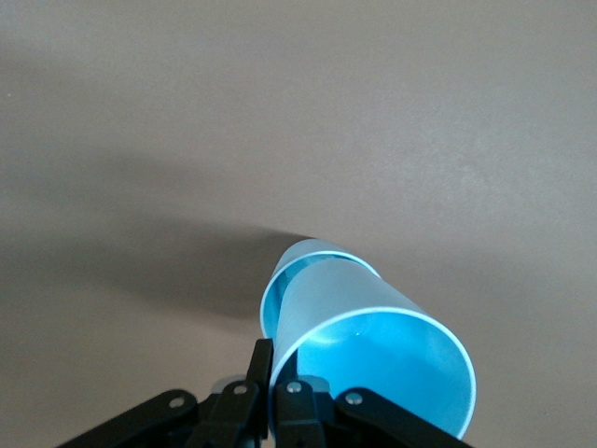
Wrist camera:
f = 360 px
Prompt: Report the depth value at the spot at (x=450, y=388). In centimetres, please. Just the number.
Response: 14.8

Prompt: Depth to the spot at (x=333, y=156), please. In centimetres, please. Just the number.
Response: 28.2

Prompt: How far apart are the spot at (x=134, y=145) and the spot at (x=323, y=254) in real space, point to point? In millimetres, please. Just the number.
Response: 165

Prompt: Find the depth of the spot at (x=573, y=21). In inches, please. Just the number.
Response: 10.8

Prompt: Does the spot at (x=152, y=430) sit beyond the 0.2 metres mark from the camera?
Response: no

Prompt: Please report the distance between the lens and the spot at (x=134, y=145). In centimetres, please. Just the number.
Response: 27.3

